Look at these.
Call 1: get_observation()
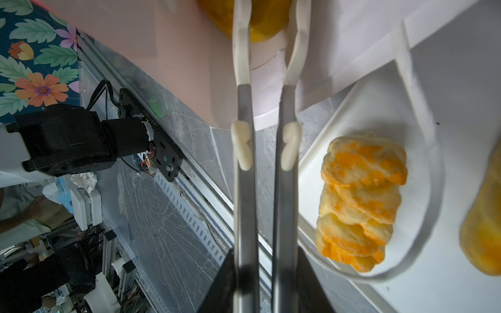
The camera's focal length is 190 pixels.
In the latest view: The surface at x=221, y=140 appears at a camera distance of 0.275 m.
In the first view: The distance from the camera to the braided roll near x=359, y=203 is 0.133 m.
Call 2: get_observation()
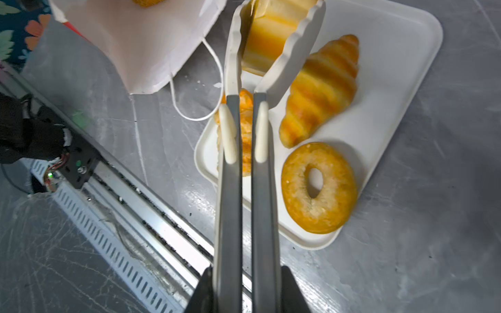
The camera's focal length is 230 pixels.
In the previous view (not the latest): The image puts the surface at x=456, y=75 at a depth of 0.116 m.
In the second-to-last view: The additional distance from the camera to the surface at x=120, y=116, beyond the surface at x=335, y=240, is 0.265 m.
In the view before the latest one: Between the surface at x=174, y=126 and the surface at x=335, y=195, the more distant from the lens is the surface at x=174, y=126.
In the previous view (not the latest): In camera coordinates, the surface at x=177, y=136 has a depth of 0.335 m.
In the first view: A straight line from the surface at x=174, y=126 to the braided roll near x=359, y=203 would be 0.304 m long.
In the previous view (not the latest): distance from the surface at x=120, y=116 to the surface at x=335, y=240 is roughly 0.461 m
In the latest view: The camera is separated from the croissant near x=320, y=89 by 0.265 m.
